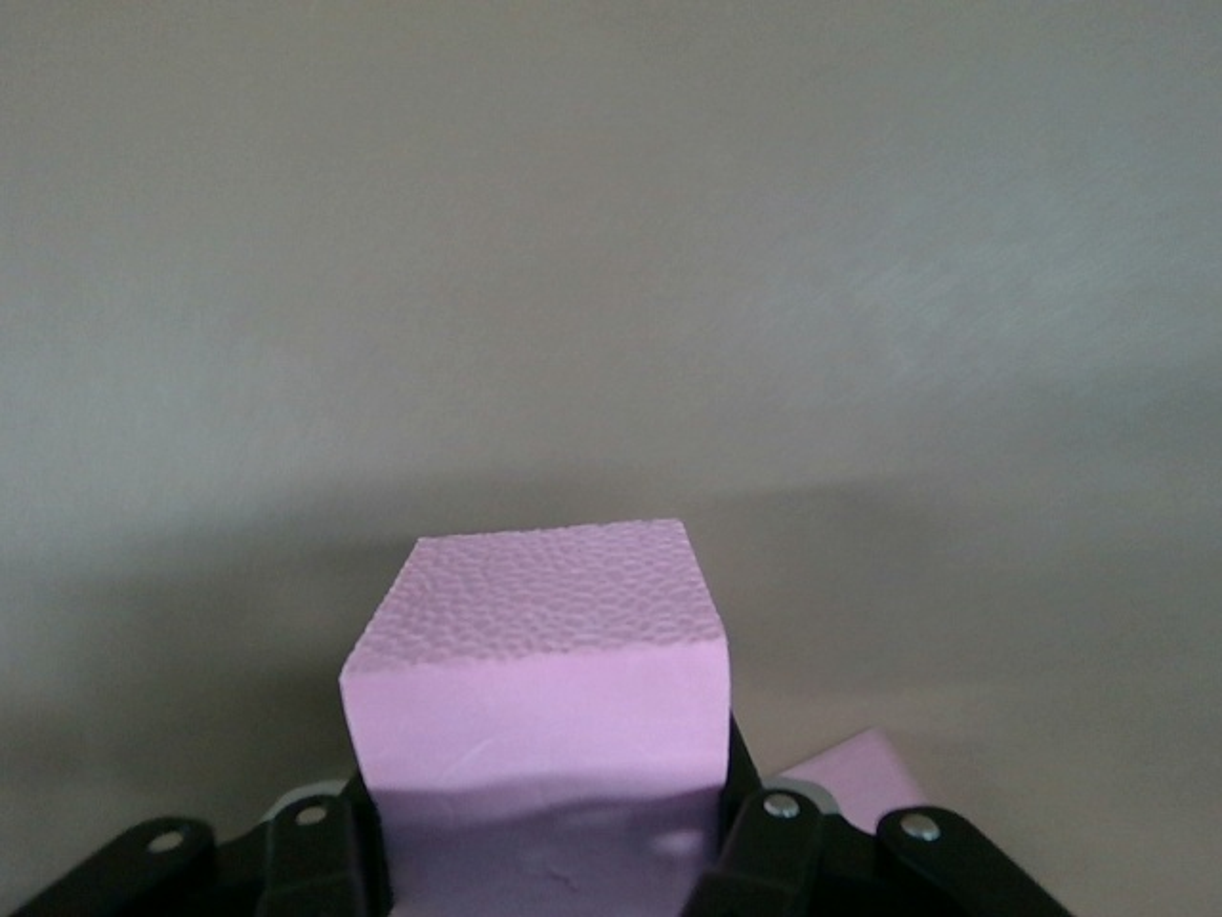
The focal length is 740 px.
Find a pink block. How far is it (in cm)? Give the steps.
Location: (537, 677)
Opposite edges: (348, 719), (728, 719)
Span in the image = 728 - 348 = 380 px
Physical span ≈ 5.6 cm
Distance = focal length * physical span / span in the image = 740 * 5.6 / 380 = 10.9 cm
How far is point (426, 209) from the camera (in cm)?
27.1
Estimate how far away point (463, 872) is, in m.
0.117
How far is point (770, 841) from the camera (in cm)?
10.4
